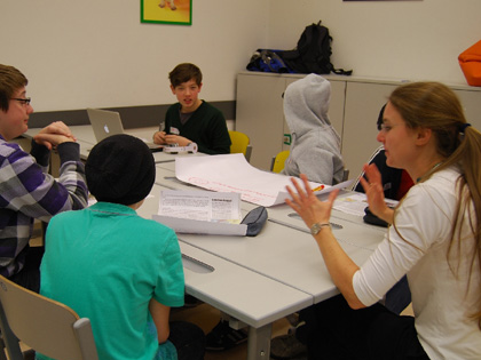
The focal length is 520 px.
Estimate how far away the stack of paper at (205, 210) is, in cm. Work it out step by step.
Endpoints: (152, 219), (245, 225)
Real span ~ 31.4 cm
Span in the image = sqrt((245 - 152)**2 + (225 - 219)**2) = 93 px
Depth = focal length * real span / span in the image = 520 * 31.4 / 93 = 175.6 cm
